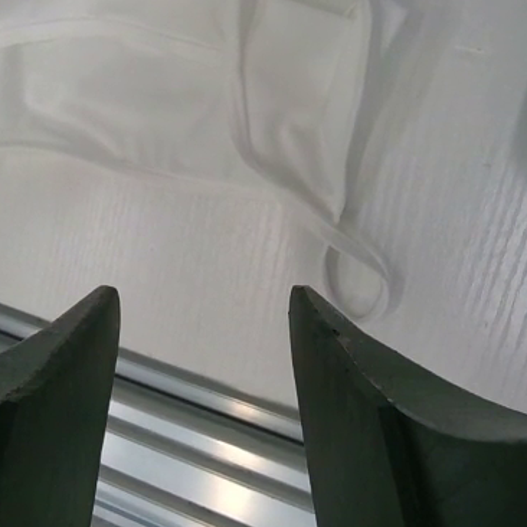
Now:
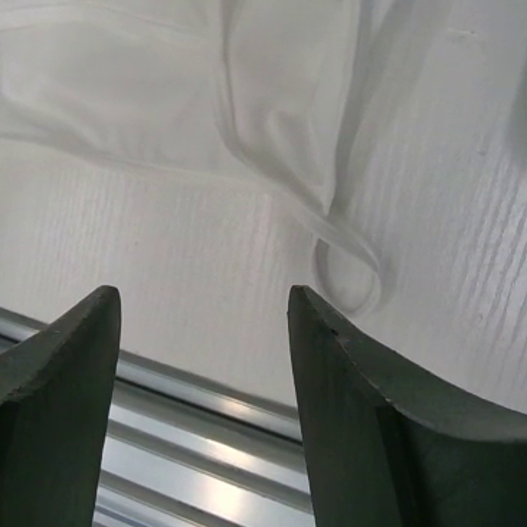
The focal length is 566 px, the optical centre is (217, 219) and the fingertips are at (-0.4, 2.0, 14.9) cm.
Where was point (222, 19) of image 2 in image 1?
[239, 35]
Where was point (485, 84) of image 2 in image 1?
[491, 99]
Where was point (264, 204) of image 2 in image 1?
[276, 213]
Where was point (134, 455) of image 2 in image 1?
[146, 456]
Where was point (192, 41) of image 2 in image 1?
[209, 55]
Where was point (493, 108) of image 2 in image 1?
[498, 122]
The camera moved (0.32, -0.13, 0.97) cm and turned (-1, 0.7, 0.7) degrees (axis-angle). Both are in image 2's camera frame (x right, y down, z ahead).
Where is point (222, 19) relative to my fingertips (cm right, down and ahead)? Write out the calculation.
In image 1: (239, 35)
Lens distortion: small
With the camera's turn undone = (239, 35) rotated by (1, -0.7, -0.7) degrees = (230, 24)
Shift in x = 230 - 222 = 8 px, too small to triangulate
Estimated depth ~ 22.5 cm
Right of the camera = (x - centre x) * depth / focal length = (222 - 217) * 22.5 / 566 = 0.2 cm
Down from the camera = (y - centre y) * depth / focal length = (19 - 219) * 22.5 / 566 = -8.0 cm
From the fingertips = (right, down, depth) - fingertips = (0.2, -8.0, 22.5) - (-0.4, 2.0, 14.9) = (0.6, -10.0, 7.6) cm
If I closed now, would that point be between the fingertips? no
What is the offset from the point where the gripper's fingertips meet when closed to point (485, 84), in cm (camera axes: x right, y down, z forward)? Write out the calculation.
In image 1: (491, 99)
Lens distortion: small
With the camera's turn undone = (491, 99) rotated by (1, -0.7, -0.7) degrees = (482, 86)
Shift in x = 482 - 485 = -3 px, too small to triangulate
Estimated depth ~ 22.0 cm
Right of the camera = (x - centre x) * depth / focal length = (485 - 217) * 22.0 / 566 = 10.4 cm
Down from the camera = (y - centre y) * depth / focal length = (84 - 219) * 22.0 / 566 = -5.2 cm
From the fingertips = (right, down, depth) - fingertips = (10.4, -5.2, 22.0) - (-0.4, 2.0, 14.9) = (10.8, -7.2, 7.1) cm
If I closed now, would that point be between the fingertips? no
